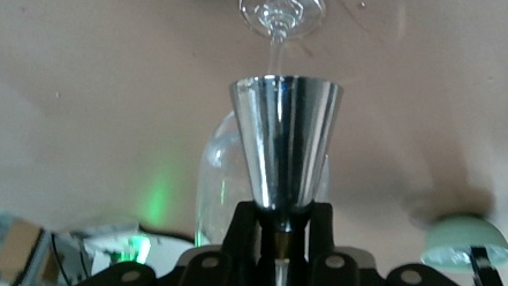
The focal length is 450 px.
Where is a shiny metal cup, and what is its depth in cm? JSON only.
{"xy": [286, 113], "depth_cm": 13.7}
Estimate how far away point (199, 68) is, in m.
0.42
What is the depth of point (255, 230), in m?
0.15
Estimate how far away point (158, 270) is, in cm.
77.1
